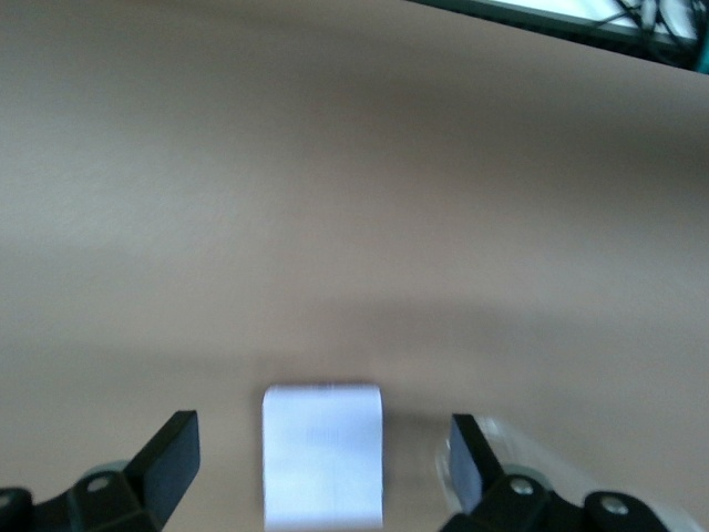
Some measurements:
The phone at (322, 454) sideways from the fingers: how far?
1 centimeter left

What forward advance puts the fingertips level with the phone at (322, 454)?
approx. 9 centimeters

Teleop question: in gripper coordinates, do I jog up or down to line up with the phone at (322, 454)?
down

